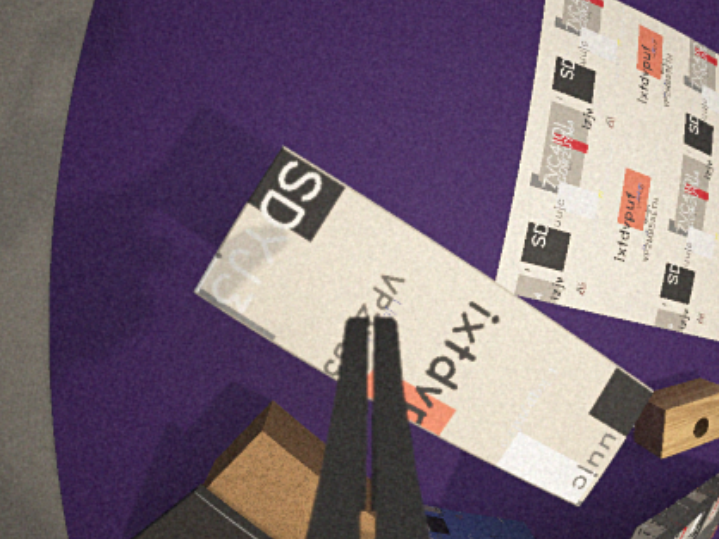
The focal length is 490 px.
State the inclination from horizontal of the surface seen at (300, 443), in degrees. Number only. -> 90
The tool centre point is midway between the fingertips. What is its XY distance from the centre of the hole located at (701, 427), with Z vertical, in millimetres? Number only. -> 247
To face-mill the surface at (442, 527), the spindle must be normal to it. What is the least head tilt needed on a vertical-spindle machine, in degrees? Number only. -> 90
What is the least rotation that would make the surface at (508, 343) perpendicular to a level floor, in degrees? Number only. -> 90
